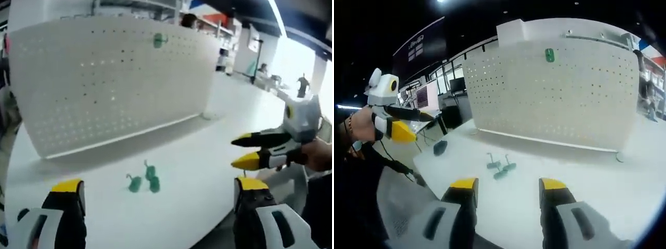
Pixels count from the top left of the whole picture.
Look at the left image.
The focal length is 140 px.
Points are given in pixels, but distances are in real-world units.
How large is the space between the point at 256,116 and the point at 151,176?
0.766 m

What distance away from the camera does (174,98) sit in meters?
0.497

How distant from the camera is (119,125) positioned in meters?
0.411

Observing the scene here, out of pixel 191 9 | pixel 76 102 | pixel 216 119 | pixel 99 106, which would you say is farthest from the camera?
pixel 191 9

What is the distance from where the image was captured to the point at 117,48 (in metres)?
0.281

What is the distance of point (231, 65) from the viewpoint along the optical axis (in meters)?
4.086

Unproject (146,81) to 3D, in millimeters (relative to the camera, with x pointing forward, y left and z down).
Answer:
(386, 57, -123)

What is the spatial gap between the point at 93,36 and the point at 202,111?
1.854 ft

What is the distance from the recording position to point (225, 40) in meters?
3.453

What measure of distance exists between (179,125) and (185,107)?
0.075 m

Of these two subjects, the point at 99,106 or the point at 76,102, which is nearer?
the point at 76,102

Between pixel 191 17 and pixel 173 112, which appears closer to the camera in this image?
pixel 173 112

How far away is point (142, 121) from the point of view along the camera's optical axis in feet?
1.517

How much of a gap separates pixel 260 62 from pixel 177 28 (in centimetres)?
540.6

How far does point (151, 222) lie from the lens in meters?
0.242

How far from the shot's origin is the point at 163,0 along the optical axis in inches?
86.25

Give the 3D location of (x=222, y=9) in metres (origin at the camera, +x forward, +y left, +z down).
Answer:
(2.895, -1.855, -3.515)
